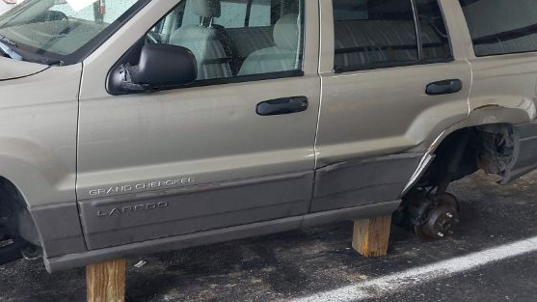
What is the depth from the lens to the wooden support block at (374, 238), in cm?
380.9
